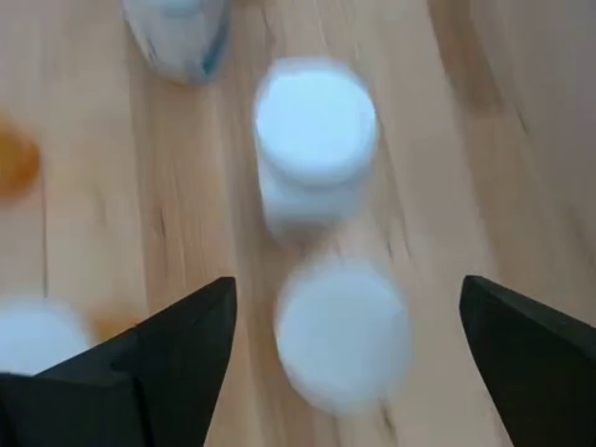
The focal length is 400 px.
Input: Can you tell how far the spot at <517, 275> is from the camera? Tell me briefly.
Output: 206 mm.
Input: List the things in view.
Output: Bottles with white caps, orange objects, a wooden surface, black gripper fingers
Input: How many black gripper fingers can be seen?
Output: Two
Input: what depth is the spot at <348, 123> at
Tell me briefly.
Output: 125 mm.
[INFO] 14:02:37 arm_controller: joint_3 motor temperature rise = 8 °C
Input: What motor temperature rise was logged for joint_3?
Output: 8 °C
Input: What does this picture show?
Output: A blurry view from above of several white-capped bottles standing on a wooden surface, with a black gripper reaching in from the bottom.
